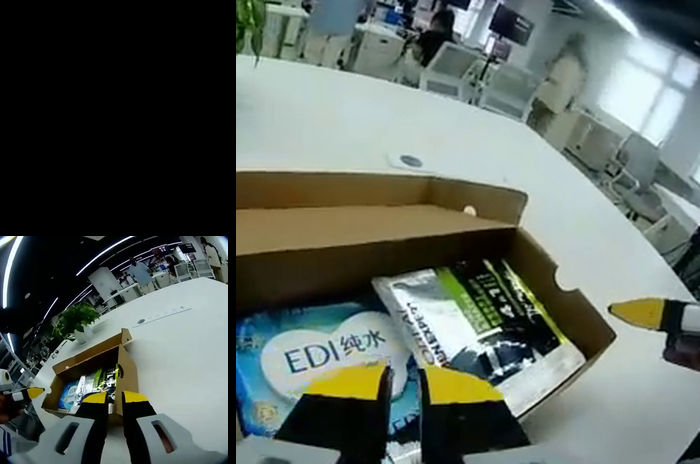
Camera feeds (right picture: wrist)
In terms of distance to the camera, between the blue soft pack near [313, 355] and the shoe box near [360, 259] the larger belongs to the shoe box.
A straight line from pixel [567, 377] to the shoe box near [360, 259] would be 18.7 cm long.
The range from the camera to pixel [241, 60] is 67.3 cm.
The blue soft pack near [313, 355] and pixel [615, 27] are 575.6 cm apart.
